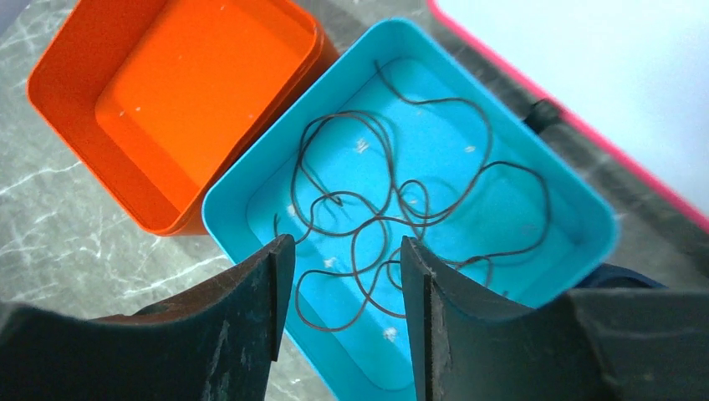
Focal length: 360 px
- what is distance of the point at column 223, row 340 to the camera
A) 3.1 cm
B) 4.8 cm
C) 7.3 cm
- C
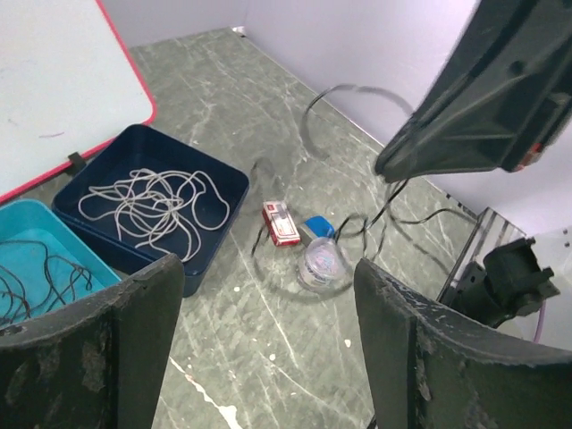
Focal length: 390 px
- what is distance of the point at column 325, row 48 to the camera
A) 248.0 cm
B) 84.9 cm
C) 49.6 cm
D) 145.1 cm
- B
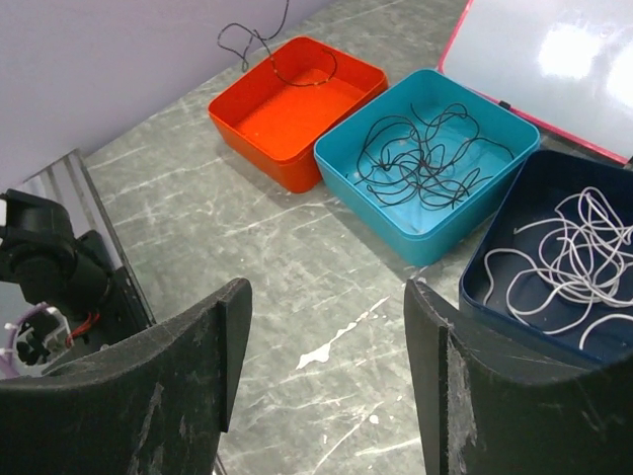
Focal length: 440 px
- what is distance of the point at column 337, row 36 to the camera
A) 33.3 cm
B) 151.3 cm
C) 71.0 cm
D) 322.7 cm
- C
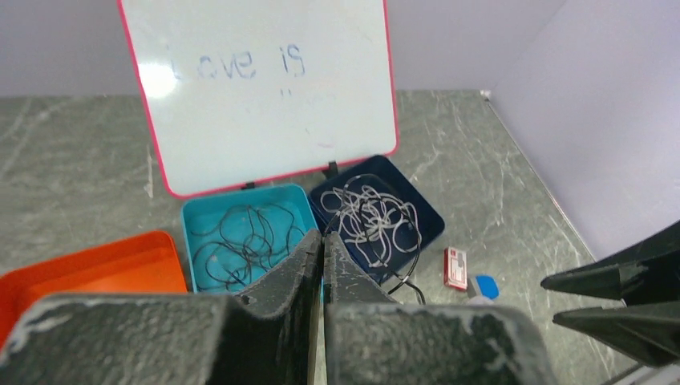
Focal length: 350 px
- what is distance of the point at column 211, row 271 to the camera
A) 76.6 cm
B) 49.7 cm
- B
